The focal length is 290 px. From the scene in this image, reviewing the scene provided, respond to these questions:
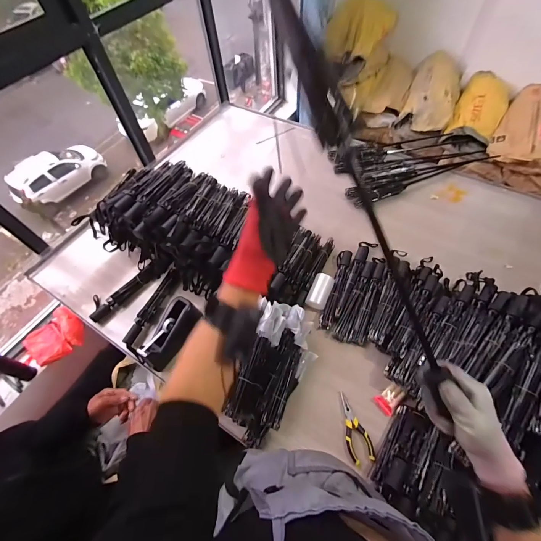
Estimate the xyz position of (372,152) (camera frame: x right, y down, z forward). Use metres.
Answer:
(0.421, -0.486, 1.189)

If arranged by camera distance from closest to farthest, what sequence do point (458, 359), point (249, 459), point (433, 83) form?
1. point (249, 459)
2. point (458, 359)
3. point (433, 83)

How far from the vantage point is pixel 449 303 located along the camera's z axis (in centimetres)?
79.5

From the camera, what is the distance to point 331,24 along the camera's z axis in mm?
1890

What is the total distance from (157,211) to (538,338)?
949mm

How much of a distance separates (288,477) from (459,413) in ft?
0.847

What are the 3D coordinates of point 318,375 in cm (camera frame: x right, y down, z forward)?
(13.1, 28.5, 78.6)

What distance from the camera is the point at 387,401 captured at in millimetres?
746

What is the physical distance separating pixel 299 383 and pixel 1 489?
2.114 feet

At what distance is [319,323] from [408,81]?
2167 millimetres

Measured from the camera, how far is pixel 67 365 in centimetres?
129.8

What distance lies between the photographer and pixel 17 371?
1234 millimetres

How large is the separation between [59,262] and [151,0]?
115.4cm

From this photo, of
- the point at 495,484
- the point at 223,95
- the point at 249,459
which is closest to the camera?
the point at 495,484

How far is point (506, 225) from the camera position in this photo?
3.388 feet

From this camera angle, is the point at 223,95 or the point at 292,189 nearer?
the point at 292,189

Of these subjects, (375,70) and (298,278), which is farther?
(375,70)

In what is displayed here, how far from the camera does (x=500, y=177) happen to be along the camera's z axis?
1.821 meters

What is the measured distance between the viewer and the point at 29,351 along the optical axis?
1261mm

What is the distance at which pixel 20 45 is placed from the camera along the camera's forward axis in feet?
3.098

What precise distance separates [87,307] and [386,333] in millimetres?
1040

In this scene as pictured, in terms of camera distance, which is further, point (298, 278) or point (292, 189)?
point (298, 278)

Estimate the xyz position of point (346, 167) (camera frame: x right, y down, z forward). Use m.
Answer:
(0.307, -0.418, 1.172)
